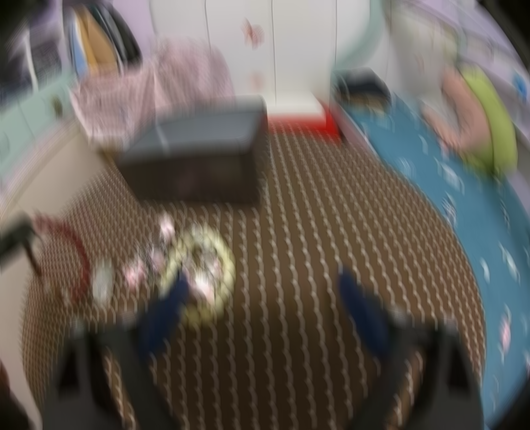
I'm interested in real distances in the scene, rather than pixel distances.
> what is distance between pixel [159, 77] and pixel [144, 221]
61.8 centimeters
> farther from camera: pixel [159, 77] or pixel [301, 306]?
pixel [159, 77]
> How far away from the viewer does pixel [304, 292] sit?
13.5 centimeters
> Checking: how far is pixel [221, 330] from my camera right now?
12.3 centimeters
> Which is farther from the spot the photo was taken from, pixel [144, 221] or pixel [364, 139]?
pixel [364, 139]
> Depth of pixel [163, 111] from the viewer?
56.6 centimeters
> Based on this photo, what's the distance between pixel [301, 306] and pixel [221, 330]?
5.6 centimeters
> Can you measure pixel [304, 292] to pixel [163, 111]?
69.8 centimeters
